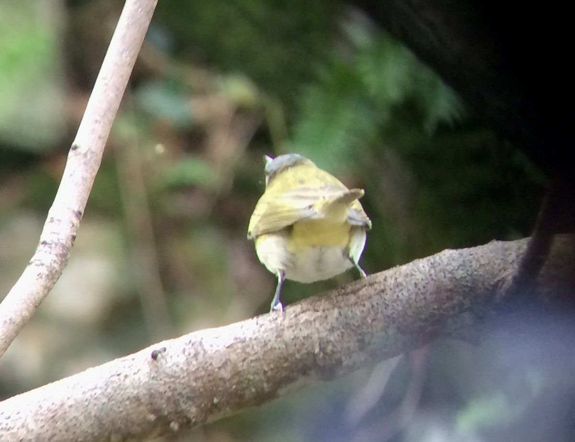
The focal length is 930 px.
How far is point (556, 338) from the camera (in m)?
0.372
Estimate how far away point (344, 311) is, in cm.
39.1
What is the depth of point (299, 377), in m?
0.384
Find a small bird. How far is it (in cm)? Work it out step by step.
Position in the image: (306, 223)
Opposite edges: (289, 153), (321, 280)
Apparent size = √((321 − 289)² + (280 − 153)²) = 131 px
Physical size ≈ 6.0 cm
Depth = focal length × physical size ÷ apparent size = 930 × 6.0 ÷ 131 = 42.6 cm
